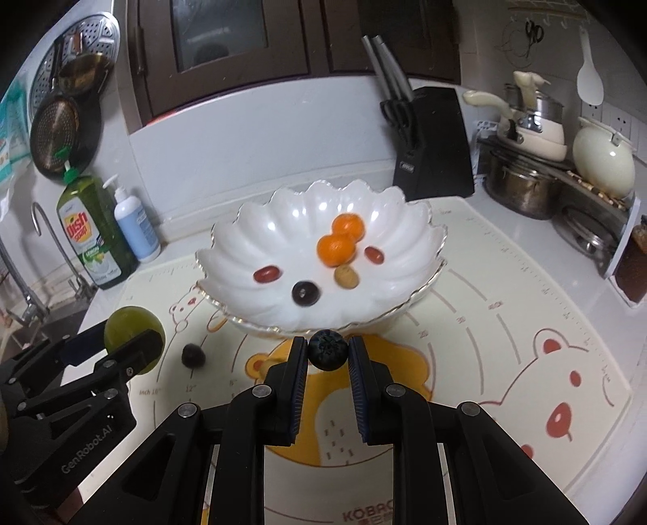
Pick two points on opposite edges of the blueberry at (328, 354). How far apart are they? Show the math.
Real span ~ 2.1 cm
Edges: (328, 329), (328, 371)
Span in the image = 371 - 329 = 42 px
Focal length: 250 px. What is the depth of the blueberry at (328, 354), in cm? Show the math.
Distance = focal length * real span / span in the image = 250 * 2.1 / 42 = 12.5 cm
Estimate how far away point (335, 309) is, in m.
0.265
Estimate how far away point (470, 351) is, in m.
0.211
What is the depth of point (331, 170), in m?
0.474
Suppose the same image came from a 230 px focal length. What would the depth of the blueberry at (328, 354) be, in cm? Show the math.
Distance = focal length * real span / span in the image = 230 * 2.1 / 42 = 11.5 cm
